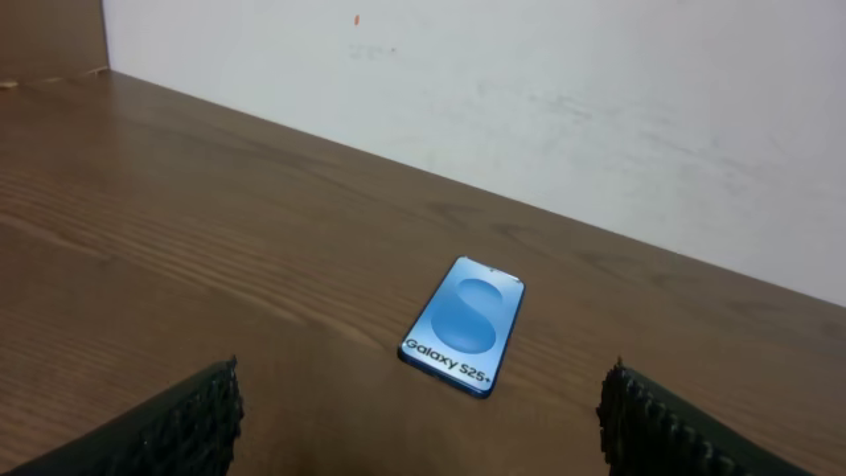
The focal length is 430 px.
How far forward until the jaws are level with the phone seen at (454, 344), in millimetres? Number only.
194
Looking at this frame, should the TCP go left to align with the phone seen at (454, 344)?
No.
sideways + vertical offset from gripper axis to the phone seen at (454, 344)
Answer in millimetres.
22 to the right, 149 down
